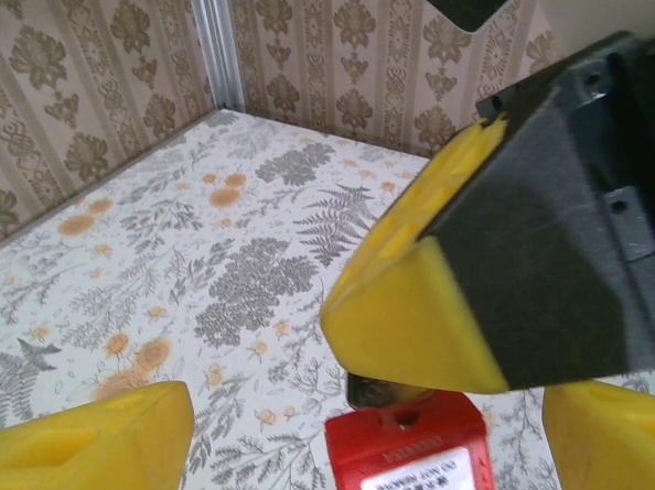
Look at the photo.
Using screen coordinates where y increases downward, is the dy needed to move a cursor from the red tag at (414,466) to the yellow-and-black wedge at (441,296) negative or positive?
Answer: negative
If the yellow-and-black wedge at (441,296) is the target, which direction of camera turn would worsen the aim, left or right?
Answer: left
